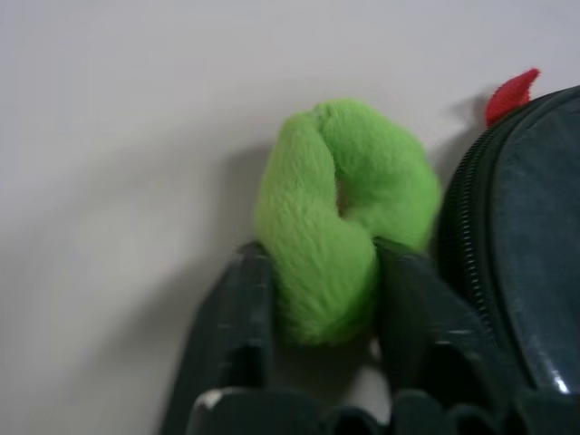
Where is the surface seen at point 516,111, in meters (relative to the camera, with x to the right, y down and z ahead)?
(0.081, -0.038, 0.127)

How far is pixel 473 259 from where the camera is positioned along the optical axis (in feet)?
0.303

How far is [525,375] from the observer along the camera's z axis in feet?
0.268

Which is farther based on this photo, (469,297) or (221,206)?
(221,206)

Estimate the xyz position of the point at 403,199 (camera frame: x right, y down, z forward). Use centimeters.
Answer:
(3.2, -0.5, 10.0)

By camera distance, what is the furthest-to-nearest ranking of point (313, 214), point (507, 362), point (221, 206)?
point (221, 206) > point (313, 214) > point (507, 362)

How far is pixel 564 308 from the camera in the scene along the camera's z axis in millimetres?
93

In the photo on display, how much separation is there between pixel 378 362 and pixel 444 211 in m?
0.047

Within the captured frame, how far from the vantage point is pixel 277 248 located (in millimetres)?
83

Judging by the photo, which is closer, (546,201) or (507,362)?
(507,362)

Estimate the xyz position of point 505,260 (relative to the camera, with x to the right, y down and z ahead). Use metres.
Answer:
(0.056, 0.011, 0.093)

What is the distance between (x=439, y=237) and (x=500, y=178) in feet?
0.083

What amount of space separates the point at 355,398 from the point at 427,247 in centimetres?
4.6

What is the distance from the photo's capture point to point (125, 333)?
93mm

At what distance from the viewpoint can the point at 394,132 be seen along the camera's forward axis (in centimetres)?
10.2

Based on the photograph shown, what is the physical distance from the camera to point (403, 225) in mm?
99

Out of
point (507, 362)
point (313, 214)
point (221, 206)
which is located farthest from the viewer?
point (221, 206)

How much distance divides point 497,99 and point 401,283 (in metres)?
0.101

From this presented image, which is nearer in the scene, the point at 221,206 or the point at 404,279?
the point at 404,279

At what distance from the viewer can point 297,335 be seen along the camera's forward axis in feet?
0.264

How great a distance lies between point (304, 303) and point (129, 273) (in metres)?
0.054

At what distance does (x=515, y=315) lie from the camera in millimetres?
86
